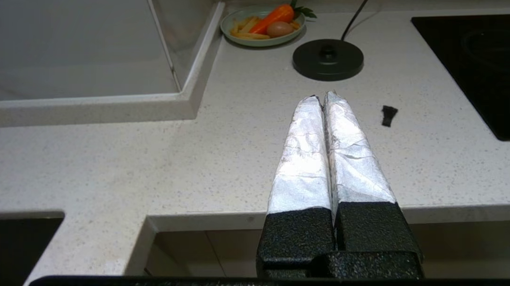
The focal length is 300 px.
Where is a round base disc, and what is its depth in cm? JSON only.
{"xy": [328, 58], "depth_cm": 60.8}
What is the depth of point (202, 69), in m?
0.568
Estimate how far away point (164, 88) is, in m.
0.477
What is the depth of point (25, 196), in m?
0.398
